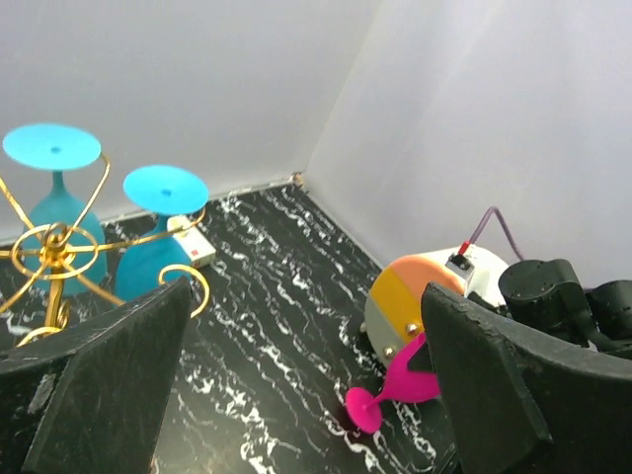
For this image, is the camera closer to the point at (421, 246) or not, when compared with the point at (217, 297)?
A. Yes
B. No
B. No
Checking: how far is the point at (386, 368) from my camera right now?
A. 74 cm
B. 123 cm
A. 74 cm
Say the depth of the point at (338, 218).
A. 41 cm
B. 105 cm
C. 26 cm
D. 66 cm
B. 105 cm
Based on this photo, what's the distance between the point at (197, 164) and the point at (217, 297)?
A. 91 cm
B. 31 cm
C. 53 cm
B. 31 cm
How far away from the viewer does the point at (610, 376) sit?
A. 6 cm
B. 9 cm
A. 6 cm
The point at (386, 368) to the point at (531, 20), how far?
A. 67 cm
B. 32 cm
A. 67 cm
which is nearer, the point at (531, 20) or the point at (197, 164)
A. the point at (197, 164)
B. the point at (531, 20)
B. the point at (531, 20)
